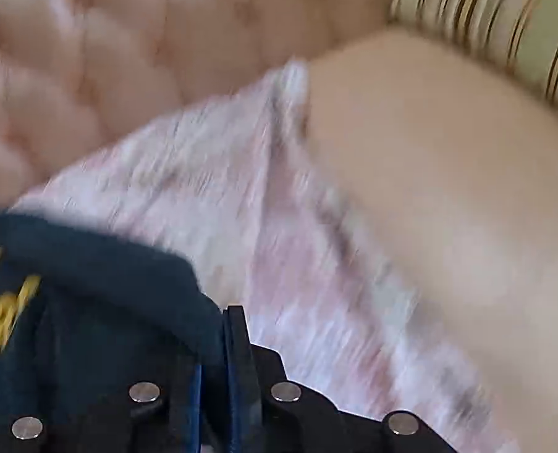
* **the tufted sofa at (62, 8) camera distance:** 39.3 cm
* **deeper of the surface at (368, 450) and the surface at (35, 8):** the surface at (35, 8)
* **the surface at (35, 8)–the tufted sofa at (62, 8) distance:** 3.9 cm
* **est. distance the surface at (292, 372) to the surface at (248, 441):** 19.4 cm
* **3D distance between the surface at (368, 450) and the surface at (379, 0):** 65.6 cm
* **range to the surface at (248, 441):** 7.0 cm
